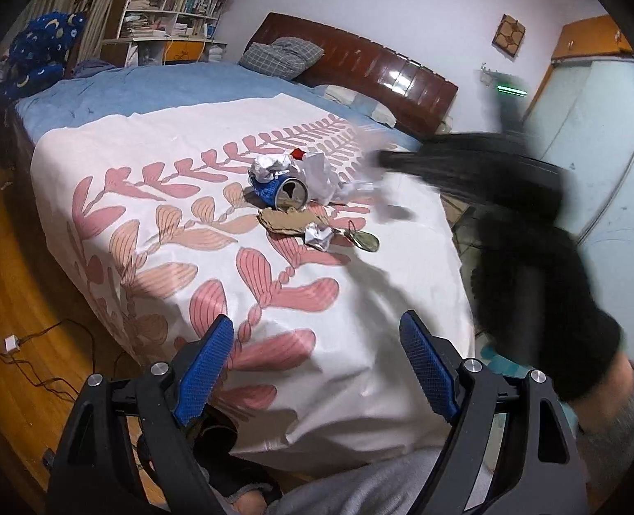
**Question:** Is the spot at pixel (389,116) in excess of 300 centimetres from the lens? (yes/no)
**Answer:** no

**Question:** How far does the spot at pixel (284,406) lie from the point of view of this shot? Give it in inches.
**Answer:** 7.8 inches

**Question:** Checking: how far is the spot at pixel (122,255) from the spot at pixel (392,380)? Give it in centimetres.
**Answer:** 28.2 centimetres

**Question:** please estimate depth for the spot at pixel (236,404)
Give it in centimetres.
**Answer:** 21.5 centimetres

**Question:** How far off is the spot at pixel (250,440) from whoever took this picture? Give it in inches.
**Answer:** 9.9 inches

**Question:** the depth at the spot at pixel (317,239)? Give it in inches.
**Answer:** 12.5 inches

